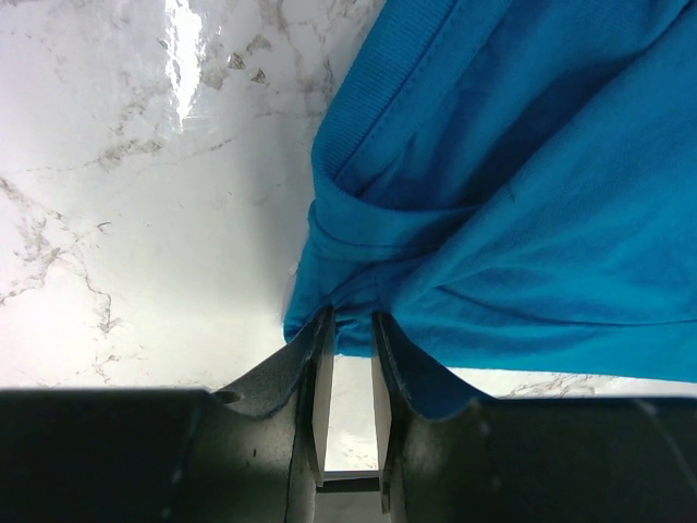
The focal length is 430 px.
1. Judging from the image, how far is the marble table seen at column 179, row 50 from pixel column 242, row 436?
8.1 centimeters
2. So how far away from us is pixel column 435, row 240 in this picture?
12.9 centimeters
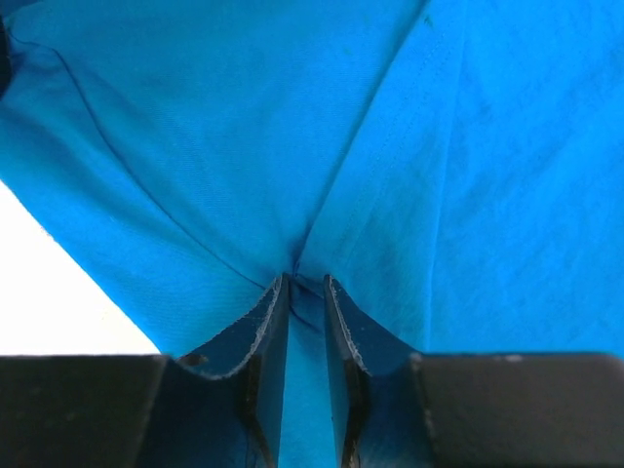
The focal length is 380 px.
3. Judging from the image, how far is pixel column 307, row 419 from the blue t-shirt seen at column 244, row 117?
12.6 centimeters
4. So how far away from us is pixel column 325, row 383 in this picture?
15.9 centimeters
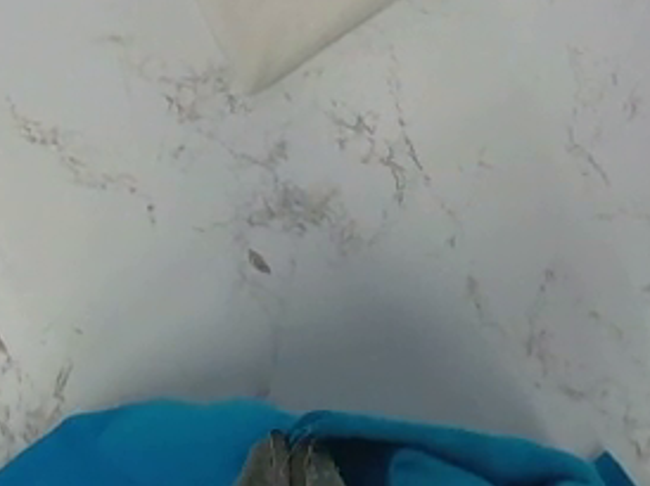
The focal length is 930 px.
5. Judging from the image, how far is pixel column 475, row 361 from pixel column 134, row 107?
19.3 centimeters
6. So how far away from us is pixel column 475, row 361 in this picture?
37.8 centimeters
